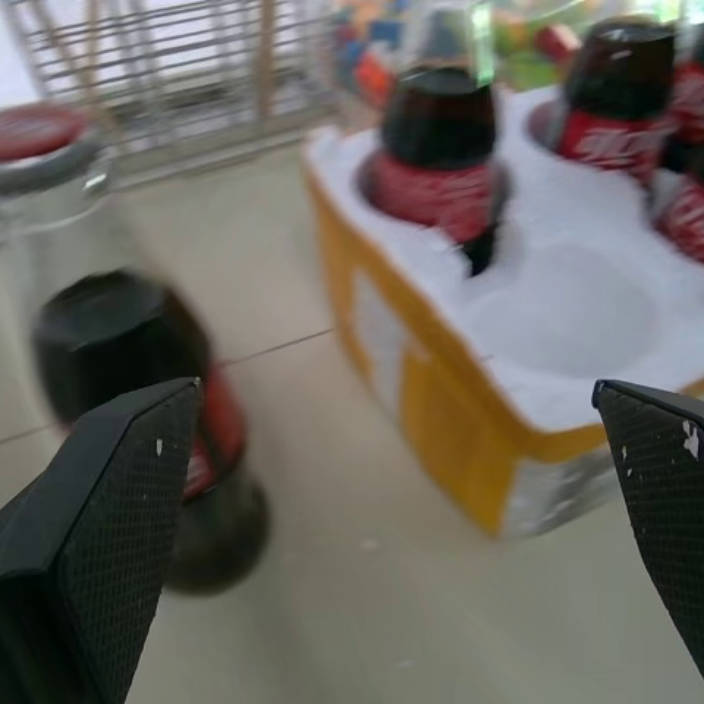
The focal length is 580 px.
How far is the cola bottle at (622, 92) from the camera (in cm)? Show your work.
Physical span ≈ 4.3 cm
Opposite edges: (569, 74), (667, 109)
Span in the image = √((667 - 569)² + (109 - 74)²) = 104 px
Distance from the camera = focal length × physical span / span in the image = 580 × 4.3 / 104 = 24.0 cm
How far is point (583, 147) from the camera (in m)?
0.256
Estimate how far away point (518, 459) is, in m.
0.186
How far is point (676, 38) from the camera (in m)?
0.230
